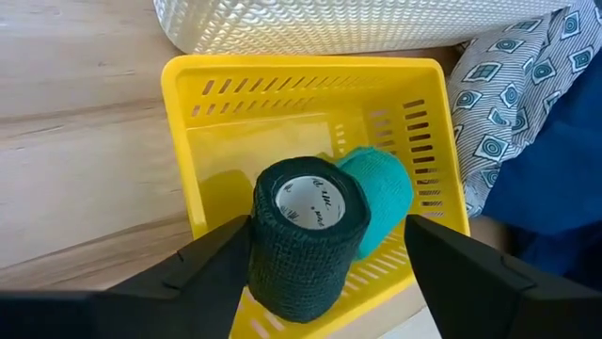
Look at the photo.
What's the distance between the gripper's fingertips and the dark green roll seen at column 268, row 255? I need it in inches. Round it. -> ~1 inch
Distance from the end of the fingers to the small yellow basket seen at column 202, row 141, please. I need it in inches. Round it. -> ~3 inches
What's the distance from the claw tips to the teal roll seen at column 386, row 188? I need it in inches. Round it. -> ~2 inches
